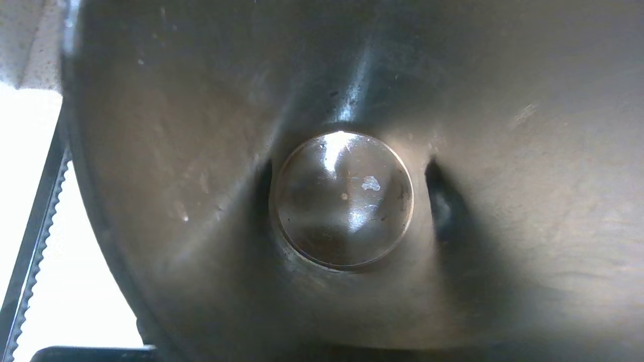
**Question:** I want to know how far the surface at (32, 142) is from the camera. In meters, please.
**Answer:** 0.218 meters

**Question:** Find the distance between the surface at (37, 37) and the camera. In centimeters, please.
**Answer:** 23.4 centimeters

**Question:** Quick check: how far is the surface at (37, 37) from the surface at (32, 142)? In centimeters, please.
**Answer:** 8.0 centimeters

